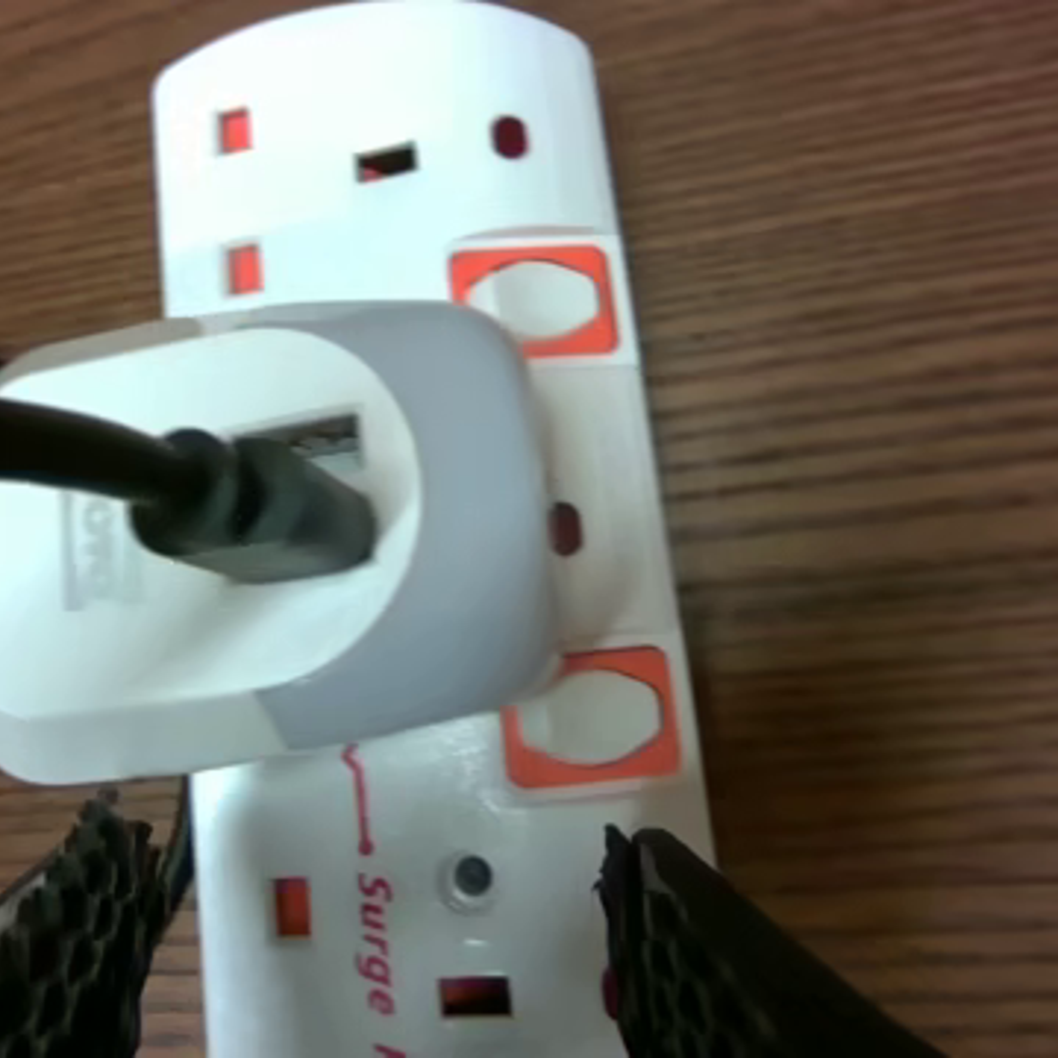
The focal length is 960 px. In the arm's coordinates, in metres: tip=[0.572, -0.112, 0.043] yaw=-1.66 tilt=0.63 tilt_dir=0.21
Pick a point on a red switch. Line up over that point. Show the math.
Red switch: pixel (598, 721)
Spot straight below the gripper: (434, 840)
Error right in the image ~ 0.020 m
Error up in the image ~ 0.015 m
Image right, in the arm's axes = (cos(yaw), sin(yaw)) = (cos(-1.66), sin(-1.66)) = (-0.089, -0.996)
Image up, in the arm's axes = (-sin(yaw), cos(yaw)) = (0.996, -0.089)
Move = error right * image right + error up * image up = 0.020 * (-0.089, -0.996) + 0.015 * (0.996, -0.089) = (0.013, -0.021) m
New position = tip + move = (0.572, -0.112) + (0.013, -0.021) = (0.585, -0.133) m
Distance to move = sqrt(0.013**2 + (-0.021)**2) = 0.025 m
Lined up to begin with (within 0.02 m)? 0.025 >= 0.02, so no
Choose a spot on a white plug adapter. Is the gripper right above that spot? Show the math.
White plug adapter: pixel (163, 668)
Spot straight below the gripper: (434, 840)
Error right in the image ~ -0.021 m
Error up in the image ~ 0.020 m
Image right, in the arm's axes = (cos(yaw), sin(yaw)) = (cos(-1.66), sin(-1.66)) = (-0.089, -0.996)
Image up, in the arm's axes = (-sin(yaw), cos(yaw)) = (0.996, -0.089)
Move = error right * image right + error up * image up = -0.021 * (-0.089, -0.996) + 0.020 * (0.996, -0.089) = (0.022, 0.019) m
New position = tip + move = (0.572, -0.112) + (0.022, 0.019) = (0.594, -0.093) m
Distance to move = sqrt(0.022**2 + 0.019**2) = 0.029 m
Lined up (within 0.02 m)? 0.029 >= 0.02, so no
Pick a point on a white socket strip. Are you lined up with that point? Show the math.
White socket strip: pixel (404, 119)
Spot straight below the gripper: (434, 840)
Error right in the image ~ -0.004 m
Error up in the image ~ 0.097 m
Image right, in the arm's axes = (cos(yaw), sin(yaw)) = (cos(-1.66), sin(-1.66)) = (-0.089, -0.996)
Image up, in the arm's axes = (-sin(yaw), cos(yaw)) = (0.996, -0.089)
Move = error right * image right + error up * image up = -0.004 * (-0.089, -0.996) + 0.097 * (0.996, -0.089) = (0.097, -0.005) m
New position = tip + move = (0.572, -0.112) + (0.097, -0.005) = (0.669, -0.117) m
Distance to move = sqrt(0.097**2 + (-0.005)**2) = 0.097 m
Lined up (within 0.02 m)? 0.097 >= 0.02, so no
